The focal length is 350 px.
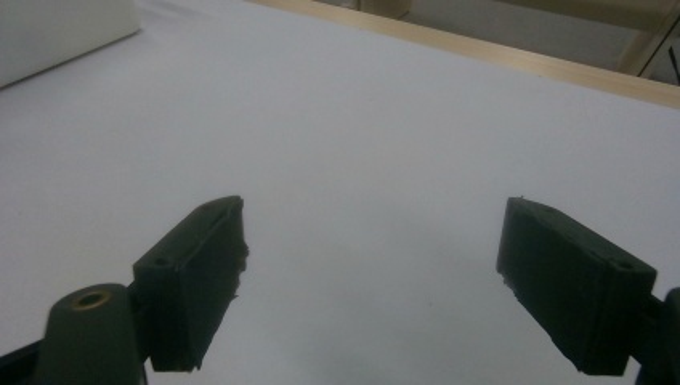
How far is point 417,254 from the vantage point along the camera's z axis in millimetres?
206

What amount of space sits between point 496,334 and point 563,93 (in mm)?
253

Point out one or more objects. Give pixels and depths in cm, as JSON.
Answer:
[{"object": "bin", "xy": [64, 31], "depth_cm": 34.2}]

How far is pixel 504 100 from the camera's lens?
12.28 inches

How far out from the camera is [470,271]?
0.647 feet

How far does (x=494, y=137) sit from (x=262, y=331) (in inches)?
8.80

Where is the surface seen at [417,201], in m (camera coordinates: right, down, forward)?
(0.052, 0.006, 0.233)

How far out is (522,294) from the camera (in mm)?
86

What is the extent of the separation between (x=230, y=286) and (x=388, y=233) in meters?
0.15

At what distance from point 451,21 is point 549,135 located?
79.60 inches

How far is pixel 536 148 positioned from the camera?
0.882 ft

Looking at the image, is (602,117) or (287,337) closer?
(287,337)

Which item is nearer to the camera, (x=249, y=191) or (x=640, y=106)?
(x=249, y=191)

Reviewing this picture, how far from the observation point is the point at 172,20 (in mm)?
431

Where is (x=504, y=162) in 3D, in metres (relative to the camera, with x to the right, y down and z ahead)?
(0.122, -0.022, 0.258)

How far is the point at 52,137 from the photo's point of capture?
27.8cm

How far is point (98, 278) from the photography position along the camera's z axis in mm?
193

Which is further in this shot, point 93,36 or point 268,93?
point 93,36
